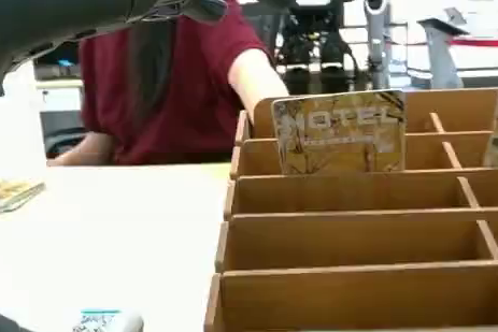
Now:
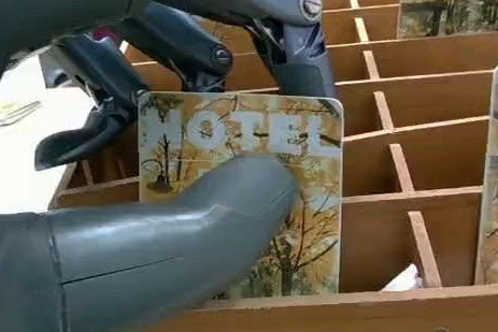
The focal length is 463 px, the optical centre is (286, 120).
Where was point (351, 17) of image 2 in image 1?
[439, 141]
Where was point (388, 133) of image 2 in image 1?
out of view
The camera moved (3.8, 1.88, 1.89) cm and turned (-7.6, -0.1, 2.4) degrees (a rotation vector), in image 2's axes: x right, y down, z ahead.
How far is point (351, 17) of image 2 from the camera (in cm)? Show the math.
Same point in image 1: (439, 141)
Lens distortion: small
Without the rotation = (439, 141) rotated by (7.6, 0.1, -2.4) degrees = (440, 73)
Shift in x = 440 − 351 = 89 px
Pixels from centre = 440 − 286 = 154 px
Depth = (focal length × move right − pixels from centre × move ahead) / shift = (463 × 3.8 − 154 × 1.89) / 89 = (1759.4 − 291.06) / 89 = 1468.34 / 89 = 16.5 cm
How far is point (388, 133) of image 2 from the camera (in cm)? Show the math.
Same point in image 1: out of view, so can't triangulate
Estimated depth ≈ 12.2 cm
